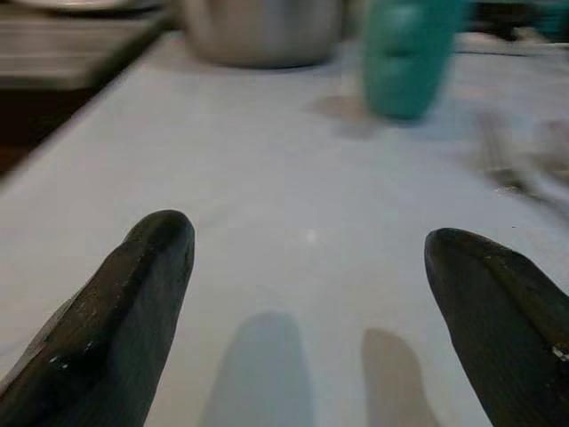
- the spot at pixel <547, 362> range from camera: 2.3 inches
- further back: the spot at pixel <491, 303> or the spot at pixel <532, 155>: The spot at pixel <532, 155>
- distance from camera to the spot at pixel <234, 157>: 9.5 inches
